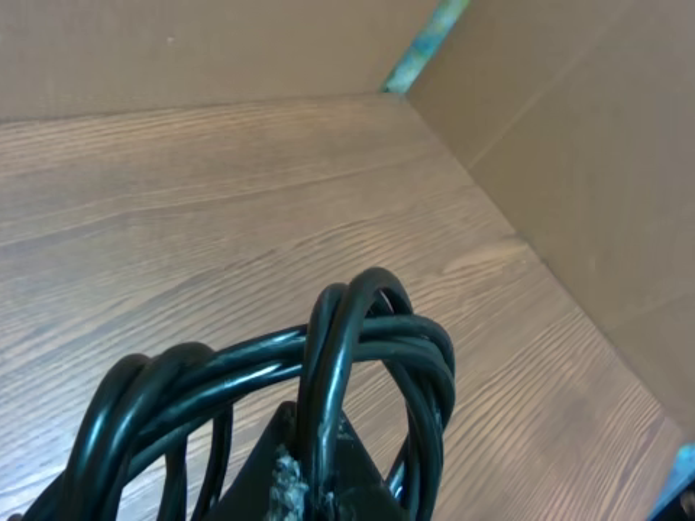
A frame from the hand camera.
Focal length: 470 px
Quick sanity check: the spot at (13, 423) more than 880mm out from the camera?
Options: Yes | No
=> No
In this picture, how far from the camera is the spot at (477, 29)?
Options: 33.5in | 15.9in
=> 33.5in
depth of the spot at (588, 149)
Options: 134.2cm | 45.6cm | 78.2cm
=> 78.2cm
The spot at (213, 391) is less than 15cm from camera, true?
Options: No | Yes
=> Yes
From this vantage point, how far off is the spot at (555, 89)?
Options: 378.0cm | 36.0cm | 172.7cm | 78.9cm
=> 78.9cm
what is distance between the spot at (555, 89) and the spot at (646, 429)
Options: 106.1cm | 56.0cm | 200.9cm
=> 56.0cm
